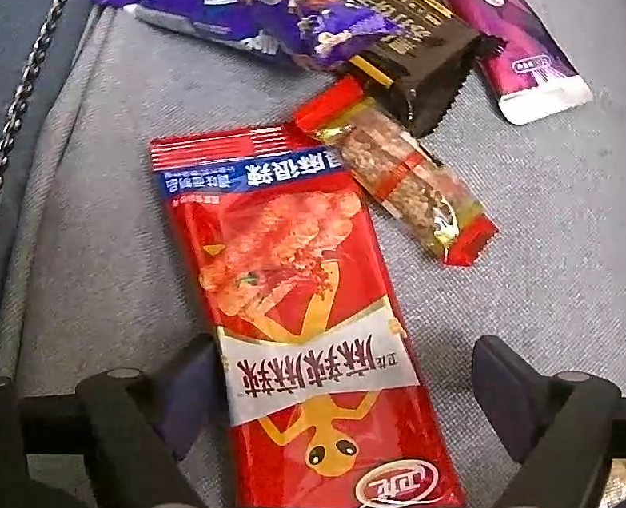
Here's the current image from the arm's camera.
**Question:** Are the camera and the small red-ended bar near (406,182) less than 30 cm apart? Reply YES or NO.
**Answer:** YES

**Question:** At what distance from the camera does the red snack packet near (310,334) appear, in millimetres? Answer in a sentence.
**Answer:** The distance from the camera to the red snack packet near (310,334) is 162 mm.

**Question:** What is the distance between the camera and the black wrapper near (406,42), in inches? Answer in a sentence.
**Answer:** The distance between the lens and the black wrapper near (406,42) is 7.5 in.

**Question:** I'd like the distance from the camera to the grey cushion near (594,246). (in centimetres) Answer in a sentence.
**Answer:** In this image, the depth of the grey cushion near (594,246) is roughly 18.9 cm.

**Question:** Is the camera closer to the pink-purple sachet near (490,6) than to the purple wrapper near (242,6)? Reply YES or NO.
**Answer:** NO

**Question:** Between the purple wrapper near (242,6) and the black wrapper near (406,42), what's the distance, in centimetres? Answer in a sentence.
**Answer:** Taking depth into account, the purple wrapper near (242,6) and the black wrapper near (406,42) are 5.7 cm apart.

